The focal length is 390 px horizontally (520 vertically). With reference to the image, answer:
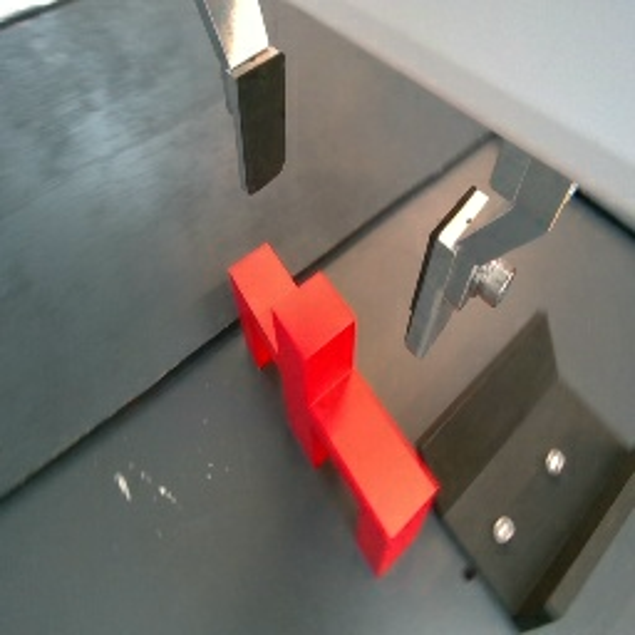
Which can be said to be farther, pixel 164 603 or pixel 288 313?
pixel 164 603

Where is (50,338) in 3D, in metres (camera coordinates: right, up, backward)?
(-0.175, -0.009, -0.260)

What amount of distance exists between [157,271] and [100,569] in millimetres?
150

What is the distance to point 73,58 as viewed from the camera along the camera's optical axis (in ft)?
0.864

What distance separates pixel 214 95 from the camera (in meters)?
0.297

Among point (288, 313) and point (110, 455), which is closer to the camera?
point (288, 313)

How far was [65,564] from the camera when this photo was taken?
23.8cm

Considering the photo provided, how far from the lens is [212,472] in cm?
26.1

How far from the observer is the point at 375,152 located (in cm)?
35.3

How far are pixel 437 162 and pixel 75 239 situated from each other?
322 mm

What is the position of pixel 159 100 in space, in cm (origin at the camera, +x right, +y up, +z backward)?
(-11.0, 12.1, -28.3)

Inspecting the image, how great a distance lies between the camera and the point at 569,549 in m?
0.206

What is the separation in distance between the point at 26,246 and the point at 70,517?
136 mm

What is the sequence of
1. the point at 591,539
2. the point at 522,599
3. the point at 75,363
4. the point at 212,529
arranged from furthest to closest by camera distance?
1. the point at 75,363
2. the point at 212,529
3. the point at 522,599
4. the point at 591,539

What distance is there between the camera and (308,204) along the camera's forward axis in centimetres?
32.9

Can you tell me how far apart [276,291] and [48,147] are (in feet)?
0.562

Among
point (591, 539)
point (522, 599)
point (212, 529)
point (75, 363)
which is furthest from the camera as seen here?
point (75, 363)

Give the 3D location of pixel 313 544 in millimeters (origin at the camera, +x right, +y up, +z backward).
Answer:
(2, -103, -237)

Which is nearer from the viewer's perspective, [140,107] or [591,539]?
[591,539]

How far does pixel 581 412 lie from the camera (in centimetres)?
26.0

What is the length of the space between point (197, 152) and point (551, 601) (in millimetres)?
298

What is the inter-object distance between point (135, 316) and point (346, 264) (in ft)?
0.567

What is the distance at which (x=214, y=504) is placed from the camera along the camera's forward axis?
251 millimetres
